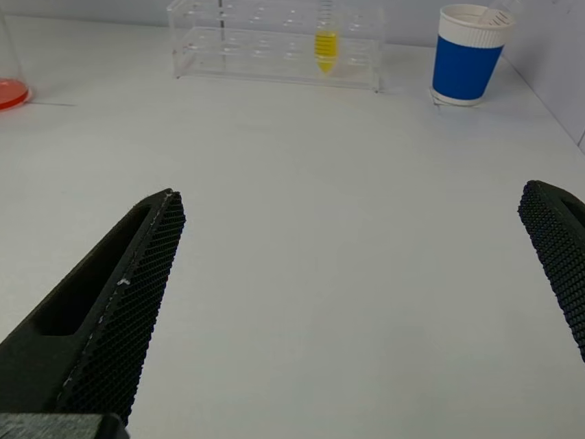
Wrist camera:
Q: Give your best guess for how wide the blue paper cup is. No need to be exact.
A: 63 mm
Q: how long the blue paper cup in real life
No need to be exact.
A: 110 mm
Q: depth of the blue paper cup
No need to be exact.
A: 450 mm
